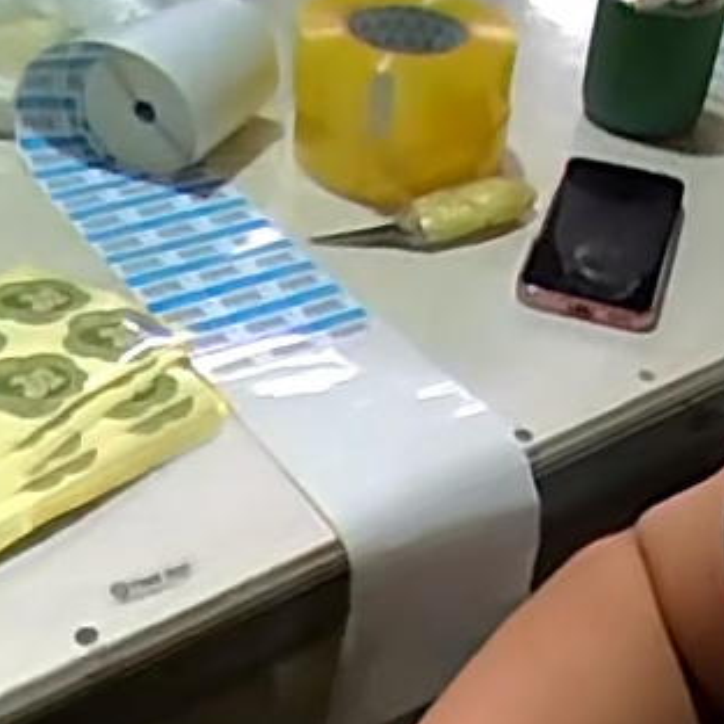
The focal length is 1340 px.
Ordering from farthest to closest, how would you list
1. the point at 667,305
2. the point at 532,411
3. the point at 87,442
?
the point at 667,305
the point at 532,411
the point at 87,442

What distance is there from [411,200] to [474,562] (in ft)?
0.83

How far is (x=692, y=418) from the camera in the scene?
2.408 feet

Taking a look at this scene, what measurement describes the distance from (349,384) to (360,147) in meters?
0.20

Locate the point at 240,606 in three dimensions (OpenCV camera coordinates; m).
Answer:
(-0.052, 0.104, 0.574)

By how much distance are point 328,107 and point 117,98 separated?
5.08 inches

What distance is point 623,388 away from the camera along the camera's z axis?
2.287ft

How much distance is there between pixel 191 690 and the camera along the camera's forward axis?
59.0 centimetres

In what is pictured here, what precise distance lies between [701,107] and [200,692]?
54.1 centimetres

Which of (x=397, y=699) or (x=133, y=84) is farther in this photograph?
(x=133, y=84)

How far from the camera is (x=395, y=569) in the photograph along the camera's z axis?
0.62 m

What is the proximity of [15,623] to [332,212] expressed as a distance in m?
0.35

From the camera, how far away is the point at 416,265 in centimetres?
77.1

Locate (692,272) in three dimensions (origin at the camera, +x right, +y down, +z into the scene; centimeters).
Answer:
(18.8, -5.1, 77.3)

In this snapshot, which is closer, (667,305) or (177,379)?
(177,379)

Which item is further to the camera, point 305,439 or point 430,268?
point 430,268

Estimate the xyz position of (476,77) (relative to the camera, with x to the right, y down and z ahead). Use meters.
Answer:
(0.070, -0.174, 0.821)

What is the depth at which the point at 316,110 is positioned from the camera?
824mm

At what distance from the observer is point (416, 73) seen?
0.79m

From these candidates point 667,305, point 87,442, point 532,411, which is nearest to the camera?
point 87,442

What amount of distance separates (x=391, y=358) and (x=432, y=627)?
13.7cm

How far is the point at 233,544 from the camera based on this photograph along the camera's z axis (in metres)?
0.59

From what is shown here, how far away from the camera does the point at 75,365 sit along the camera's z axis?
2.120ft
